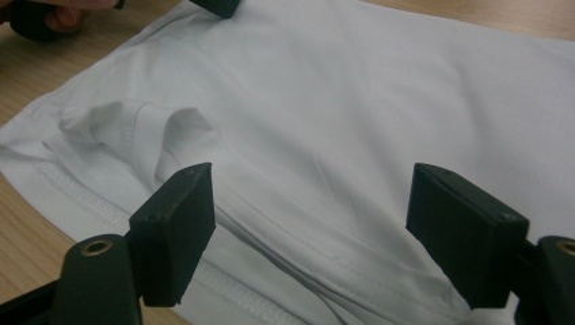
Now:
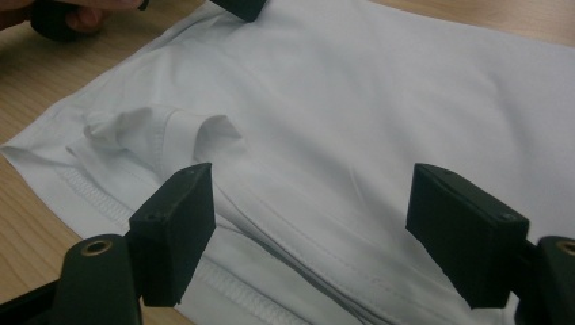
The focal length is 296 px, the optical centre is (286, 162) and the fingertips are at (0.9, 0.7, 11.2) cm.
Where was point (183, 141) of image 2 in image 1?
[153, 133]
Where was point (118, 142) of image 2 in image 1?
[94, 137]
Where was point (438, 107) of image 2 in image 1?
[405, 97]
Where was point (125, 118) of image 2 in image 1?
[97, 112]
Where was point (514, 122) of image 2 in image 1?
[475, 109]
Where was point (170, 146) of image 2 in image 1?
[140, 138]
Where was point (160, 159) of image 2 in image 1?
[132, 150]
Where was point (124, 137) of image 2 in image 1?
[98, 131]
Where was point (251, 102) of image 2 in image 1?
[224, 95]
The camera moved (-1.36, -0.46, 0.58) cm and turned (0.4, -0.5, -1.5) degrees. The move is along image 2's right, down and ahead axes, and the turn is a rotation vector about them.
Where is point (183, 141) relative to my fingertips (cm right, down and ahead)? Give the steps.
Same point in image 1: (153, 133)
Lens distortion: small
Without the rotation = (153, 133) rotated by (-0.4, 0.5, 1.5) degrees = (157, 132)
Shift in x = 157 - 183 = -26 px
Pixels from centre = 157 - 286 = -129 px
Depth = (focal length · move right - pixels from centre · move ahead) / shift = (296 · (-1.36) - (-129) · 0.58) / (-26) = (-402.56 - (-74.82)) / (-26) = -327.74 / (-26) = 12.6 cm
Right of the camera = (x - centre x) · depth / focal length = (183 - 286) · 12.6 / 296 = -4.4 cm
Down from the camera = (y - centre y) · depth / focal length = (141 - 162) · 12.6 / 296 = -0.9 cm
From the fingertips = (right, down, depth) - fingertips = (-4.4, -0.9, 12.6) - (0.9, 0.7, 11.2) = (-5.3, -1.6, 1.4) cm
Between the fingers? no
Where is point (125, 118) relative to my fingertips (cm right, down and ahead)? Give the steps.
Same point in image 1: (97, 112)
Lens distortion: small, but the point shifts too little to triangulate reliably
Estimated depth ≈ 12.4 cm
Right of the camera = (x - centre x) · depth / focal length = (125 - 286) · 12.4 / 296 = -6.7 cm
Down from the camera = (y - centre y) · depth / focal length = (118 - 162) · 12.4 / 296 = -1.8 cm
From the fingertips = (right, down, depth) - fingertips = (-6.7, -1.8, 12.4) - (0.9, 0.7, 11.2) = (-7.6, -2.5, 1.2) cm
Between the fingers? no
